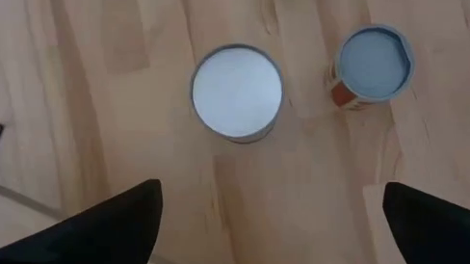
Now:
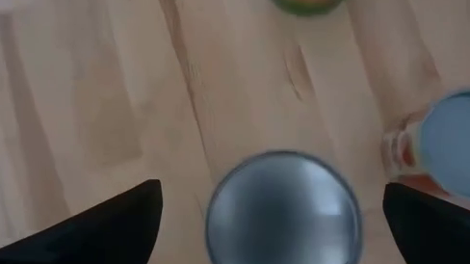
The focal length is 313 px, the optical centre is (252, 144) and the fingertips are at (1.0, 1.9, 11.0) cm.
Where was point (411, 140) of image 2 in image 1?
[335, 61]
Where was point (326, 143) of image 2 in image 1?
[284, 67]
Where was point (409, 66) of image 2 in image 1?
[350, 16]
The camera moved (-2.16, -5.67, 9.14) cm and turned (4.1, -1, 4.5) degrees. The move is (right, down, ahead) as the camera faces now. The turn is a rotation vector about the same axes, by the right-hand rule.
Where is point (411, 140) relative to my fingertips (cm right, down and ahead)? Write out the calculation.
In image 1: (335, 61)
Lens distortion: small
With the camera's turn undone = (335, 61) rotated by (-4.1, 1, -4.5) degrees = (334, 78)
Disparity in x = 334 − 411 = -77 px
Pixels from centre = 334 − 252 = 82 px
Depth = (focal length × move right − pixels from centre × move ahead) / disparity = (313 × (-2.16) − 82 × 9.14) / (-77) = (-676.08 − 749.48) / (-77) = -1425.56 / (-77) = 18.5 cm
Right of the camera = (x − centre x) × depth / focal length = (411 − 252) × 18.5 / 313 = 9.4 cm
Down from the camera = (y − centre y) × depth / focal length = (140 − 144) × 18.5 / 313 = -0.2 cm
From the fingertips = (right, down, depth) − fingertips = (9.4, -0.2, 18.5) − (1.0, 1.9, 11.0) = (8.4, -2.1, 7.5) cm
Between the fingers? no
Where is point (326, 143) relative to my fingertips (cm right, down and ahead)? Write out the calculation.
In image 1: (284, 67)
Lens distortion: small
With the camera's turn undone = (284, 67) rotated by (-4.1, 1, -4.5) degrees = (284, 88)
Disparity in y = 88 − 143 = -55 px
Pixels from centre = 88 − 144 = -56 px
Depth = (focal length × move down − pixels from centre × move ahead) / disparity = (313 × (-5.67) − (-56) × 9.14) / (-55) = (-1774.71 − (-511.84)) / (-55) = -1262.87 / (-55) = 23.0 cm
Right of the camera = (x − centre x) × depth / focal length = (326 − 252) × 23.0 / 313 = 5.4 cm
Down from the camera = (y − centre y) × depth / focal length = (143 − 144) × 23.0 / 313 = -0.1 cm
From the fingertips = (right, down, depth) − fingertips = (5.4, -0.1, 23.0) − (1.0, 1.9, 11.0) = (4.4, -2.0, 12.0) cm
Between the fingers? no
